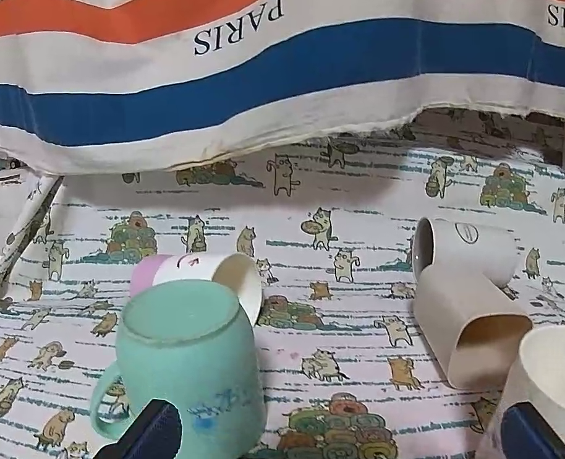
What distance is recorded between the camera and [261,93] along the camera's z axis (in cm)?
36.1

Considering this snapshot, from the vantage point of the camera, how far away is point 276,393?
0.846 ft

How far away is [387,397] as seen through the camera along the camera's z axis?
24.9 cm

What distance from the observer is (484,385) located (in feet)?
0.821

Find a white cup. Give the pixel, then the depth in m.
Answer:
[464,252], 0.378 m

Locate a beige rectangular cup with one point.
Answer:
(470, 332)

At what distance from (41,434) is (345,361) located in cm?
25.2

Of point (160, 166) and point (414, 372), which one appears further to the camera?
point (160, 166)

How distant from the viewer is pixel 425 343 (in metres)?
0.313

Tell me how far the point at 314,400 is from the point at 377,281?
0.216 meters

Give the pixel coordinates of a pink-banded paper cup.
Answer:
(211, 276)

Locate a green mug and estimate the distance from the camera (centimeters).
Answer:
(192, 381), 17.7 centimeters

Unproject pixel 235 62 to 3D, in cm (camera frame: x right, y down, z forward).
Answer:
(-5.6, -18.4, 38.9)

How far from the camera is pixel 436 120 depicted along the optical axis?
1.882 feet

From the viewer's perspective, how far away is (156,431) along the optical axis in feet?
0.295

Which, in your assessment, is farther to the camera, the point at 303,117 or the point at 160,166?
the point at 160,166

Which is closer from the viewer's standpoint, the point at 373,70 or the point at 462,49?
the point at 373,70

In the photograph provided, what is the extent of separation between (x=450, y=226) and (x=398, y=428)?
0.252 meters

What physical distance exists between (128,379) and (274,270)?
28.5 cm

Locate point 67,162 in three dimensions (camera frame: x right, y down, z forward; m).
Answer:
(-0.260, -0.090, 0.404)

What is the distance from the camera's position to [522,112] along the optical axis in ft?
1.202
